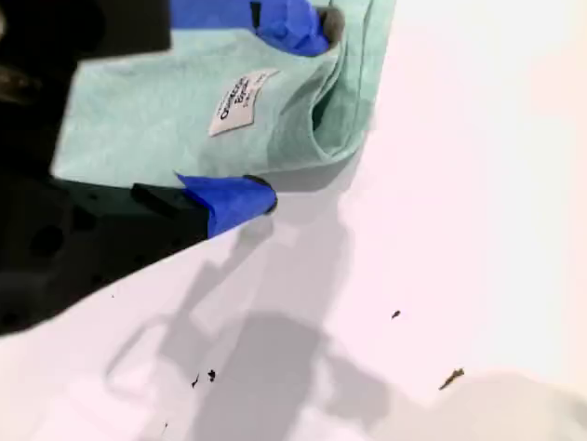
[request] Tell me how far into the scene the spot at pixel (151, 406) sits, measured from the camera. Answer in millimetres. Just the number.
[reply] 141
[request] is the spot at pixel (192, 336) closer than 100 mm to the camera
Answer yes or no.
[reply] no
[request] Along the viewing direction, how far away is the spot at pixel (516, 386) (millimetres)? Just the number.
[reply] 90
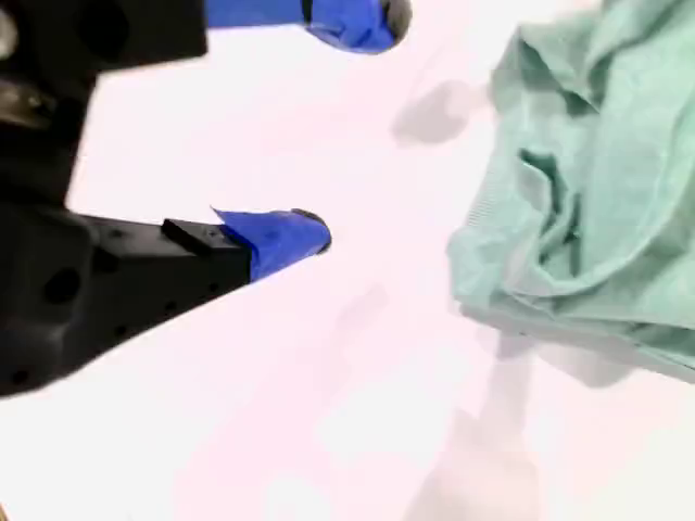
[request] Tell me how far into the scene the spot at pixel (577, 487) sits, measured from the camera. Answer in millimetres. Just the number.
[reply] 152
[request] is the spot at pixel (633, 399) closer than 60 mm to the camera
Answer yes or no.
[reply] no
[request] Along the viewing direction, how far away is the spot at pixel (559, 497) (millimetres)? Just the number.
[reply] 155
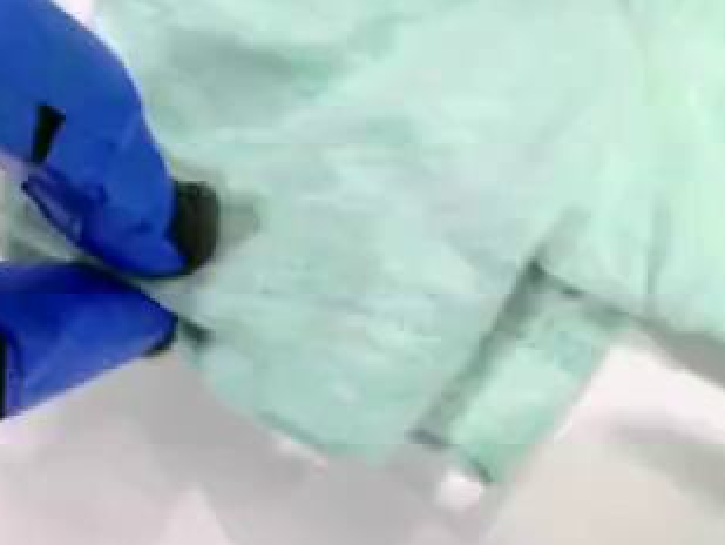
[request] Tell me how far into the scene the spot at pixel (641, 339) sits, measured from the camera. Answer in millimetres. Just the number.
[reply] 106
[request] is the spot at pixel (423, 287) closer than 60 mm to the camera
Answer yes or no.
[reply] no
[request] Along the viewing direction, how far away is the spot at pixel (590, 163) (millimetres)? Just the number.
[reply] 106
